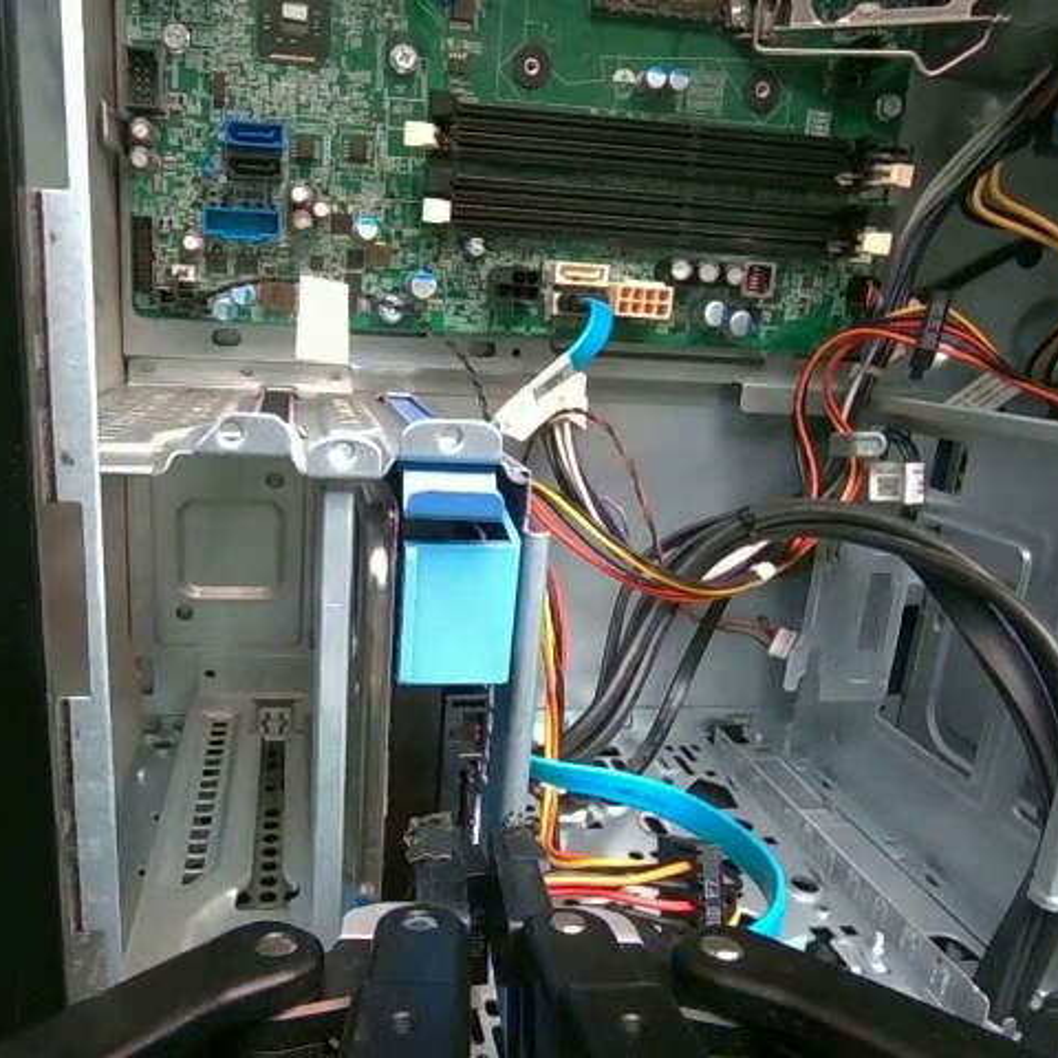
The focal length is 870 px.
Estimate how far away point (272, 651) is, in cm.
31.5
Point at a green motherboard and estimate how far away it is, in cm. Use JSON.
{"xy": [422, 153], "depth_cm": 25.9}
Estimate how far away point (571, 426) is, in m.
0.290
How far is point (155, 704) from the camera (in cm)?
31.3
